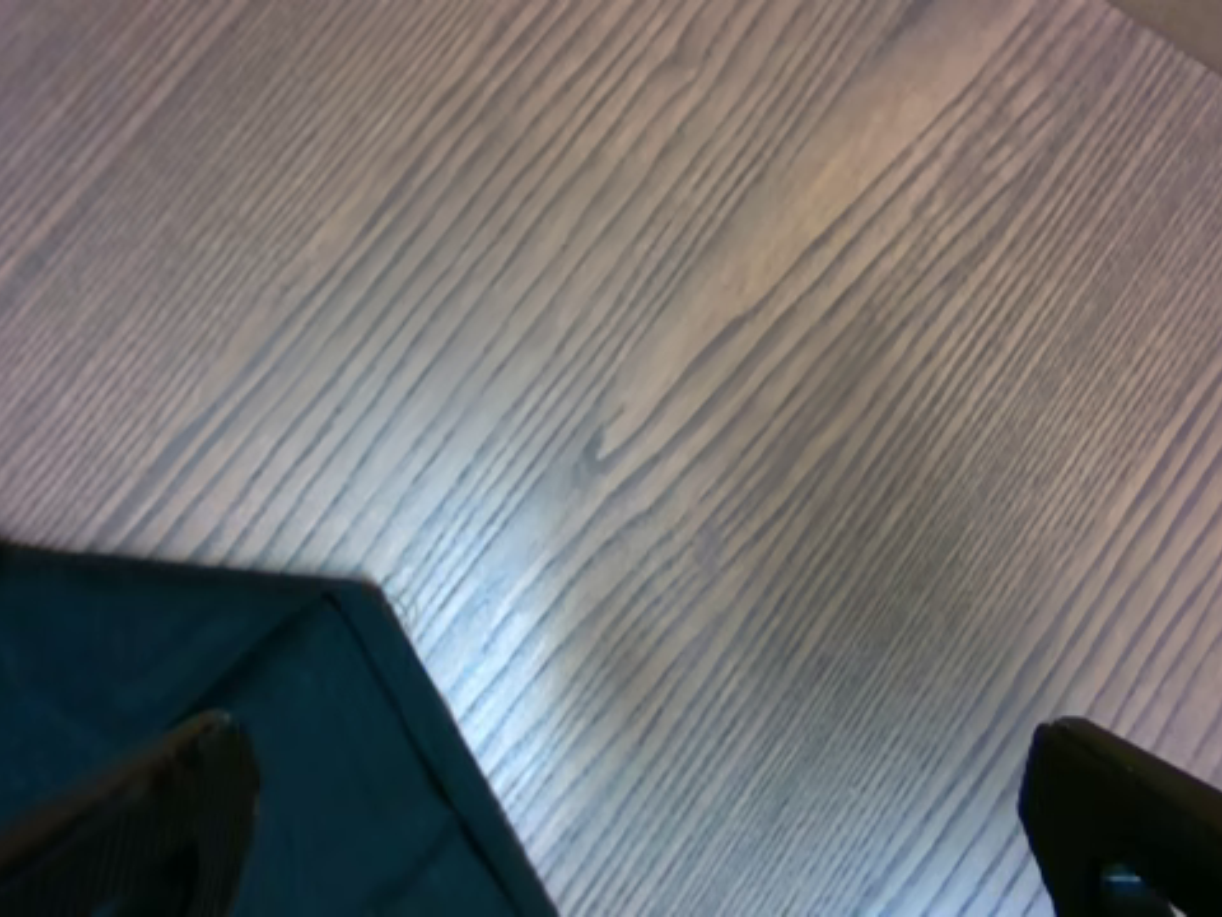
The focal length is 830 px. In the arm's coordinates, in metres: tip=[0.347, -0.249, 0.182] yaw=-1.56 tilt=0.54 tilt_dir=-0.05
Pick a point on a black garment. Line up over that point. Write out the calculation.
Black garment: at (26, 658)
Going straight down, the gripper lands at: (622, 619)
Offset right in the image ≈ -0.202 m
Offset up in the image ≈ -0.014 m
Image right, in the arm's axes = (cos(yaw), sin(yaw)) = (cos(-1.56), sin(-1.56)) = (0.011, -1.000)
Image up, in the arm's axes = (-sin(yaw), cos(yaw)) = (1.000, 0.011)
Move = offset right × image right + offset up × image up = -0.202 × (0.011, -1.000) + (-0.014) × (1.000, 0.011) = (-0.016, 0.202) m
Target = tip + move = (0.347, -0.249) + (-0.016, 0.202) = (0.331, -0.047) m
Distance to move = √((-0.016)² + 0.202²) = 0.203 m
Lined up before moving (within 0.02 m)? 0.203 ≥ 0.02, so no
